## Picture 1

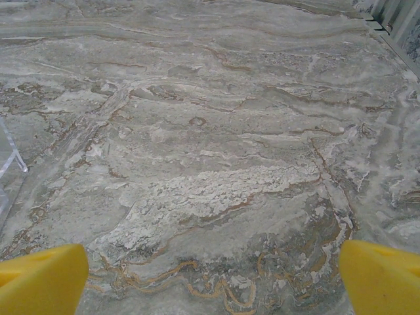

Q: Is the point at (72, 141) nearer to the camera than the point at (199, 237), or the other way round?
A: The point at (199, 237)
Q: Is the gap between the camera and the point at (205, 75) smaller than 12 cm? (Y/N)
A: N
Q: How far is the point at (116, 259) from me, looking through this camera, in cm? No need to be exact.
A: About 15 cm
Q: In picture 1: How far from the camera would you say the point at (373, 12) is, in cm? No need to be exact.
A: About 41 cm
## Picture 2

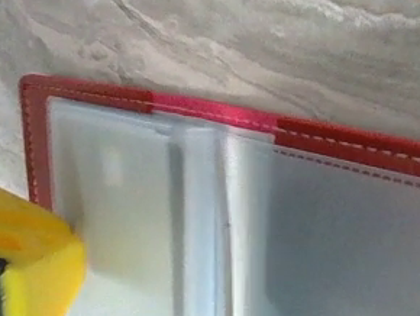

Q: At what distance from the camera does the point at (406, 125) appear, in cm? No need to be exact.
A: About 11 cm
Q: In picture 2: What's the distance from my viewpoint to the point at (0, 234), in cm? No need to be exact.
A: About 14 cm
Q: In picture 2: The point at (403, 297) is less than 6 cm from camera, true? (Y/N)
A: N
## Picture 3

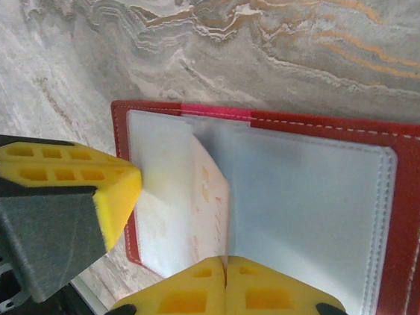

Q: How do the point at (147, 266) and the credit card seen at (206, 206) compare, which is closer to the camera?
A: The credit card seen at (206, 206)
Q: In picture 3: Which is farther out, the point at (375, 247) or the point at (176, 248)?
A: The point at (176, 248)
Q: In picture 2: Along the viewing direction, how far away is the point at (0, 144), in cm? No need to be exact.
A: About 22 cm
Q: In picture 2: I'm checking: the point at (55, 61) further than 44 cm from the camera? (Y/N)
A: N
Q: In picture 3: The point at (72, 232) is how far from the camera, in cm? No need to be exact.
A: About 12 cm
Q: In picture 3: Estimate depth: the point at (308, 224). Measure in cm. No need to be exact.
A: About 10 cm
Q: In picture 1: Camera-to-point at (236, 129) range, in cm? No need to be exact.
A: About 22 cm
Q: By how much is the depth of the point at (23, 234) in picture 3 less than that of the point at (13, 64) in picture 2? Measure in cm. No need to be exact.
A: 9 cm
